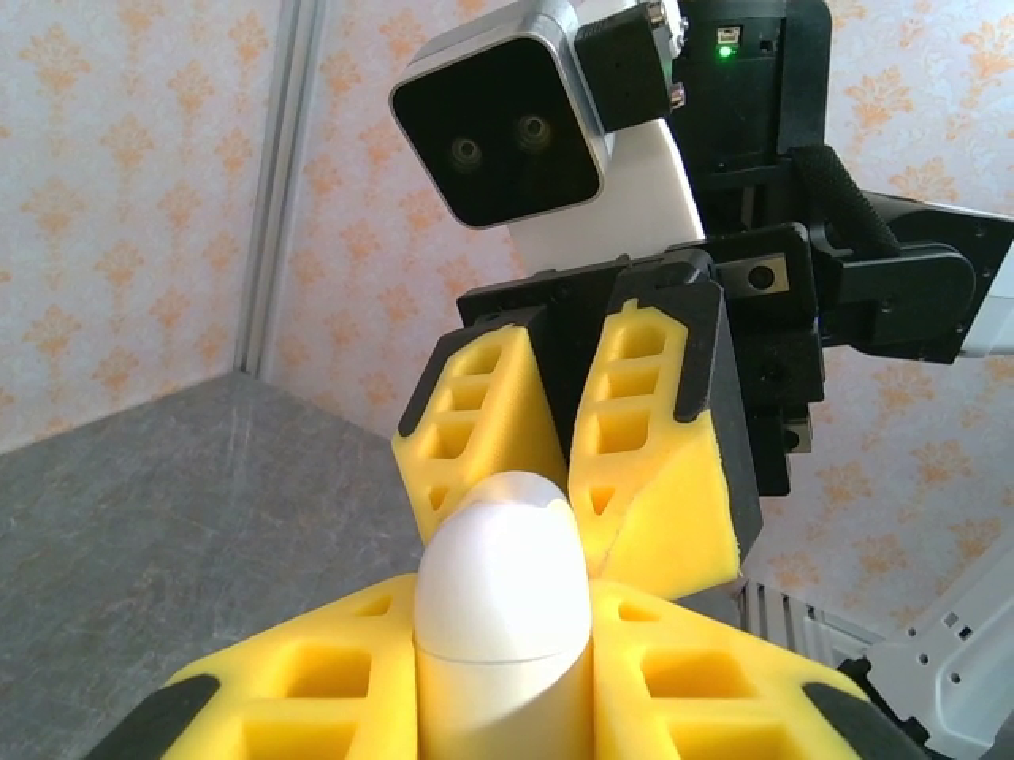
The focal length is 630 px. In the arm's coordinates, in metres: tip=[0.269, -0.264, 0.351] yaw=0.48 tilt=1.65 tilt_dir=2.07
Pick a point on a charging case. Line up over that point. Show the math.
Charging case: pixel (504, 619)
Going straight down, the gripper lands at: (507, 611)
Gap right in the picture ≈ -0.005 m
Gap up in the picture ≈ -0.021 m
Picture right, in the arm's axes = (cos(yaw), sin(yaw)) = (cos(0.48), sin(0.48)) = (0.887, 0.462)
Picture up, in the arm's axes = (-sin(yaw), cos(yaw)) = (-0.462, 0.887)
Move = gap right · picture right + gap up · picture up = -0.005 · (0.887, 0.462) + (-0.021) · (-0.462, 0.887) = (0.005, -0.021) m
Target = tip + move = (0.269, -0.264) + (0.005, -0.021) = (0.274, -0.285) m
Distance to move = √(0.005² + (-0.021)²) = 0.022 m
Lined up already (within 0.02 m)? 0.022 ≥ 0.02, so no
